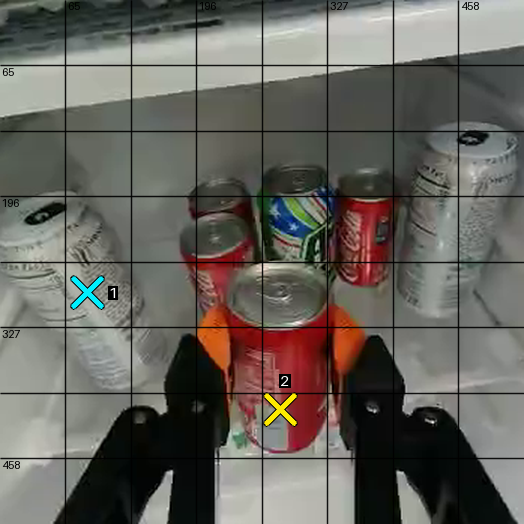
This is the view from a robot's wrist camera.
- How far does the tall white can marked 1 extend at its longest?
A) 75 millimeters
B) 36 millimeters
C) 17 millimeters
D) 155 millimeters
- D)
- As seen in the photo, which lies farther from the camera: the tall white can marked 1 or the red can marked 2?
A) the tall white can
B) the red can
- A)
